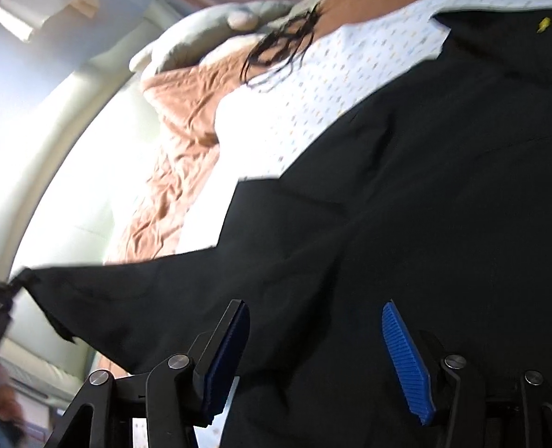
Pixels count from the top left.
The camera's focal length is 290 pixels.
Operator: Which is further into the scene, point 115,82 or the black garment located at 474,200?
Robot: point 115,82
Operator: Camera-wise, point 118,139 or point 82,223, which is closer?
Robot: point 82,223
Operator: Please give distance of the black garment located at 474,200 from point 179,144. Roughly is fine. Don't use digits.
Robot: seventy-three centimetres
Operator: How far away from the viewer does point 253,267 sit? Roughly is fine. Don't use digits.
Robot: twenty-four centimetres
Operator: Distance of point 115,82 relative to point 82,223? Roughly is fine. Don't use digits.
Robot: sixty-four centimetres
